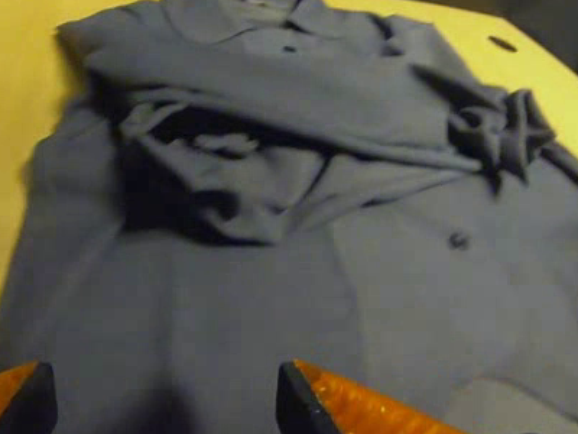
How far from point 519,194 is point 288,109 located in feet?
0.704

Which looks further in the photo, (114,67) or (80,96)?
(80,96)

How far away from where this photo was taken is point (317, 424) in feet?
0.365

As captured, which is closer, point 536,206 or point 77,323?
point 77,323

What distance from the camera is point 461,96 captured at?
36.2 centimetres

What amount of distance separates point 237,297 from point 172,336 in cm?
4.1

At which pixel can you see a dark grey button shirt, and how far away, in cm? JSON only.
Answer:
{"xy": [257, 288], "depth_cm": 23.5}

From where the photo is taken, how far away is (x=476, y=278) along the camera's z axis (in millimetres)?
281

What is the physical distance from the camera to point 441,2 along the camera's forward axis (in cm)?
70.8

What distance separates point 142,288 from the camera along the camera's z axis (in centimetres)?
21.6

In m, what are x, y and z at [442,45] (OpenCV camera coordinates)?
(0.181, -0.204, 0.463)

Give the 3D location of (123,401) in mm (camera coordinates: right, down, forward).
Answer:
(-65, 92, 176)

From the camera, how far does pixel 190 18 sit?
449 mm

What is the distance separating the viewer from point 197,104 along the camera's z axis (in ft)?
0.850

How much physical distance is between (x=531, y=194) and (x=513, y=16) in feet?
2.101

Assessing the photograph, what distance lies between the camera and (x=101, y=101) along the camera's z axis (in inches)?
11.39

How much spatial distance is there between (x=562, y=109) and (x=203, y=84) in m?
0.552

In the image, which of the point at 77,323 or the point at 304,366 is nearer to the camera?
the point at 304,366
